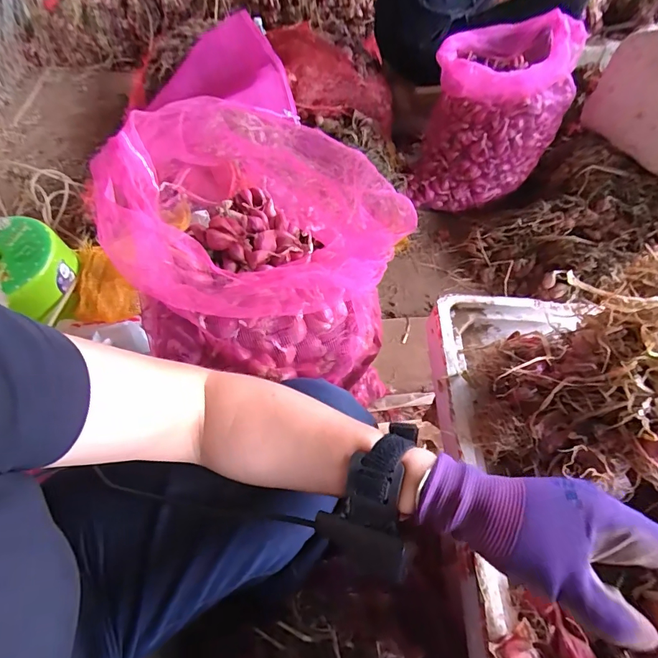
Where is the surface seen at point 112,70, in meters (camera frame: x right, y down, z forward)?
(-0.826, -0.980, 1.597)

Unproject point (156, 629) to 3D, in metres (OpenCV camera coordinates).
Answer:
(-0.161, 0.280, 0.370)

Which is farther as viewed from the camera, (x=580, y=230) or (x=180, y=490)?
(x=580, y=230)

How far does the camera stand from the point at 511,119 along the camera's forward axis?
1059 millimetres

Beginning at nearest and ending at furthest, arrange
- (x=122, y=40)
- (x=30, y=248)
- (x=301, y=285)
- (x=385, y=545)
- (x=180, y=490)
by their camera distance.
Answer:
(x=385, y=545) < (x=180, y=490) < (x=301, y=285) < (x=30, y=248) < (x=122, y=40)

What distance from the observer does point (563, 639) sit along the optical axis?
30.1 cm

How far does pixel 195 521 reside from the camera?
1.128ft

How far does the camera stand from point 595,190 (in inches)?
42.99

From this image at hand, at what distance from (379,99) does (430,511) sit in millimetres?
1367

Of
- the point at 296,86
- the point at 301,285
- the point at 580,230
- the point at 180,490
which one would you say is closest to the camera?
the point at 180,490

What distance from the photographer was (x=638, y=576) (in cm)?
24.1

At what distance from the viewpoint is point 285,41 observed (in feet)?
4.416

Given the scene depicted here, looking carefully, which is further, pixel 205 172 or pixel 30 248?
pixel 205 172

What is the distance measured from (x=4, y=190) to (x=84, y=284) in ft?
2.476

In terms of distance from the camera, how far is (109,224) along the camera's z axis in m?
0.421

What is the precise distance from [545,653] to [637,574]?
0.111m

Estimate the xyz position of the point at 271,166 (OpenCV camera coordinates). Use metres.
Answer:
(-0.158, -0.438, 1.141)

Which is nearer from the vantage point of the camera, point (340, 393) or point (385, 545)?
point (385, 545)

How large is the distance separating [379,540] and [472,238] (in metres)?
1.025

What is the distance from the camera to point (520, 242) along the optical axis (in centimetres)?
114.0

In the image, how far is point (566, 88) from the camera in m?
1.079

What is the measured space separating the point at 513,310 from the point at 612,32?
1.444 m

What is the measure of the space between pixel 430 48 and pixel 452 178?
456 mm
